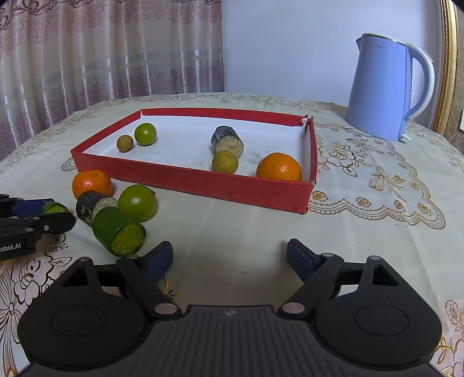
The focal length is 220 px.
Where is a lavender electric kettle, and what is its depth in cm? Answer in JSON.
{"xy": [379, 106], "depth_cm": 35.3}
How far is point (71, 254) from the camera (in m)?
0.15
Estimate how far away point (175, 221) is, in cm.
19.0
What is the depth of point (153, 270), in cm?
10.3
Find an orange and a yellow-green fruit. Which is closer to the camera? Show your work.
Orange: pixel (277, 165), depth ≈ 18.9 cm
Yellow-green fruit: pixel (224, 160), depth ≈ 23.0 cm
Depths: 18.9 < 23.0
Closer: orange
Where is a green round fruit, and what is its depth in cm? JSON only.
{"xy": [137, 200], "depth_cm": 17.5}
